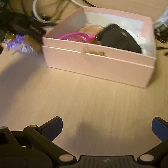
1. The open pale pink cardboard box near (99, 61) vs pixel (107, 163): is the first one farther from the camera? (yes/no)
Yes.
2. Pixel (141, 40) vs pixel (69, 74): is the first one farther from the camera? (yes/no)
Yes.
3. Pixel (118, 120) vs pixel (42, 5): is the first one farther from the camera? (yes/no)
No.
4. Pixel (38, 166) vs pixel (109, 123): is the first one farther from the camera? (yes/no)
No.
5. What is the direct line distance between pixel (109, 123) and pixel (69, 74)?
Best guess: 123 mm.
